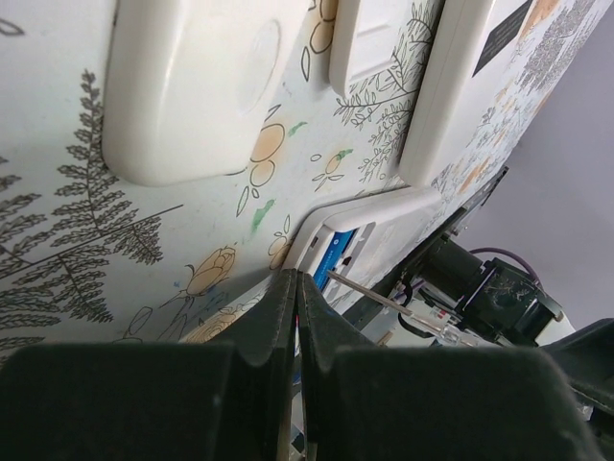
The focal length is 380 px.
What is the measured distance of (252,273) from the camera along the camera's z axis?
0.458 feet

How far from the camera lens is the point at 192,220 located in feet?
0.31

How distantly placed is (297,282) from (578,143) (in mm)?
637

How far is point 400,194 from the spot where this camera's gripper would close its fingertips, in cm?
8.4

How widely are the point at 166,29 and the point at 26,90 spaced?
22 mm

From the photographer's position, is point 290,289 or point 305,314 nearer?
point 305,314

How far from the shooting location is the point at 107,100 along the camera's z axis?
6.0 cm

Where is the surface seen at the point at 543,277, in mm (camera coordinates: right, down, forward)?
(458, 81, 699)

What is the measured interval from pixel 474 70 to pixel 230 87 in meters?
0.10

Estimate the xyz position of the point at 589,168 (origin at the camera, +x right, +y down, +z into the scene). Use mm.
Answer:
(450, -101, 577)

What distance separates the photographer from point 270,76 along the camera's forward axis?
80 millimetres

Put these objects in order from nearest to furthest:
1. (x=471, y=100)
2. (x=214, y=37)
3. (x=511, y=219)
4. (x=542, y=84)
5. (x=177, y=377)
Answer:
(x=177, y=377) → (x=214, y=37) → (x=471, y=100) → (x=542, y=84) → (x=511, y=219)

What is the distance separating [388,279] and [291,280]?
0.965 ft

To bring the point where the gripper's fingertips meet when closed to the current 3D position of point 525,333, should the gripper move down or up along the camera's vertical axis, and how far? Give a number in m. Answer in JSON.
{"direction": "down", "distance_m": 0.092}

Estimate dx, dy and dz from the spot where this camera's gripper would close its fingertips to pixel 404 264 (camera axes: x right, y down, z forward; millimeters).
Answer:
(120, 17, 278)

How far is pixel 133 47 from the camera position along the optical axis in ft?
0.18

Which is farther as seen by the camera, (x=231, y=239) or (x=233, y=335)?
(x=231, y=239)

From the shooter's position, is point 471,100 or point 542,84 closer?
point 471,100

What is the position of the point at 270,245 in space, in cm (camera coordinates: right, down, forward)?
(-1.1, 0.4, 13.7)

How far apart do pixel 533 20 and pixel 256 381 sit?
282 millimetres

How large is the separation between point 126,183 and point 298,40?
0.164ft

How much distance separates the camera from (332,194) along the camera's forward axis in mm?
152

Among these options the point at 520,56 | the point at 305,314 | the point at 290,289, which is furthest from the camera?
the point at 520,56

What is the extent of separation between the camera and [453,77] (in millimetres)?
136

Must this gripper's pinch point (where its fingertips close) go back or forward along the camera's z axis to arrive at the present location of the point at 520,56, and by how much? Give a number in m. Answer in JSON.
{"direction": "forward", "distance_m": 0.108}

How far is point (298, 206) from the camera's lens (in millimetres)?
137

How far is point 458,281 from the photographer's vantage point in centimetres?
44.8
